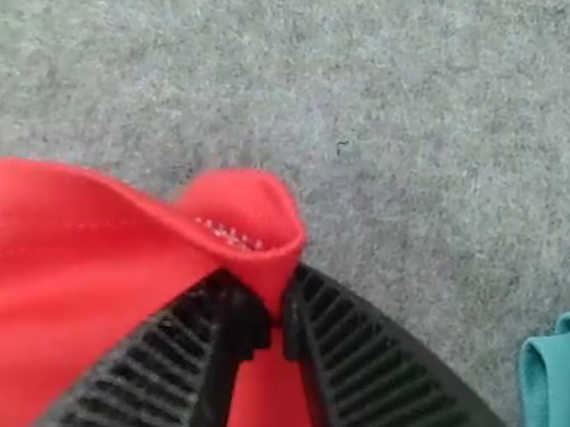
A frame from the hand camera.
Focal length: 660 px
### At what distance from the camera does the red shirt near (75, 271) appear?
About 14.9 cm

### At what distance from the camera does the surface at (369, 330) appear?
About 11.2 cm

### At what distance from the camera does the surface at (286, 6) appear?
About 18.2 cm

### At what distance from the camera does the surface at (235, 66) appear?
About 17.7 cm

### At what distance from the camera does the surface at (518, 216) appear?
About 17.2 cm

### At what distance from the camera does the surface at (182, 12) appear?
About 18.1 cm

